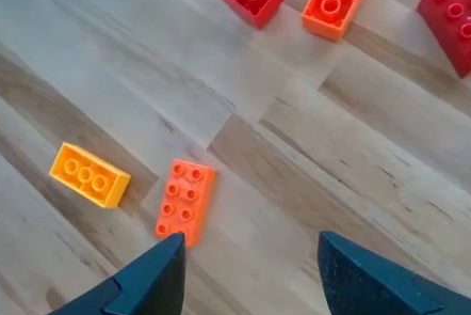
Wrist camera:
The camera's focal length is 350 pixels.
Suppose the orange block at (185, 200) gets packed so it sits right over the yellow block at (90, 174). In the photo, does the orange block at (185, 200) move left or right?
left

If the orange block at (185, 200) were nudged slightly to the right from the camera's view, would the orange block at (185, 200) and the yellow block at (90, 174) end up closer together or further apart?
further apart

